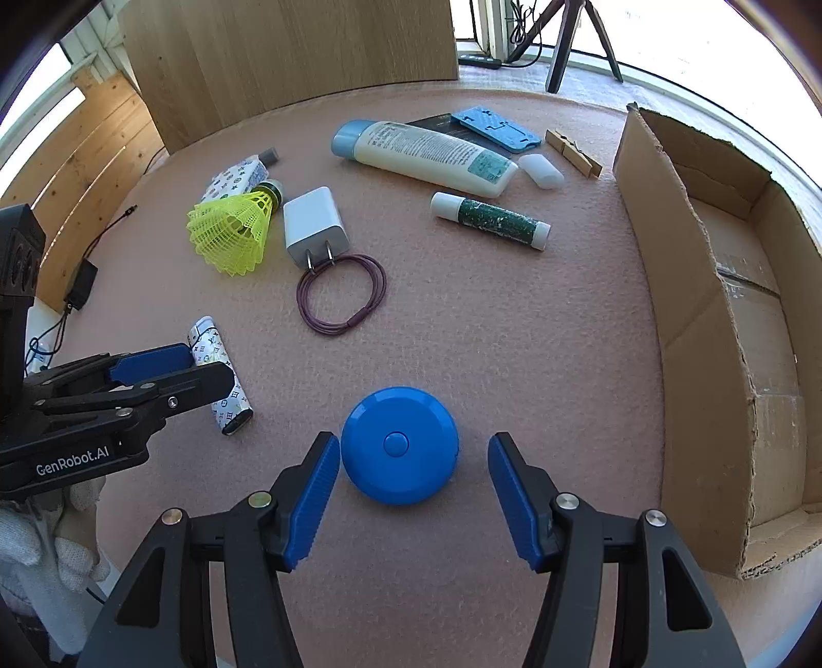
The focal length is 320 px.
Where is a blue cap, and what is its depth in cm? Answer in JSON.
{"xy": [400, 441], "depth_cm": 11.9}
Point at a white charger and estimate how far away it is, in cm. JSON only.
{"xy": [315, 233], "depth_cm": 16.3}
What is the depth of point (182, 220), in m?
0.252
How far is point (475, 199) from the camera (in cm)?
18.2
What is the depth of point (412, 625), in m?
0.104
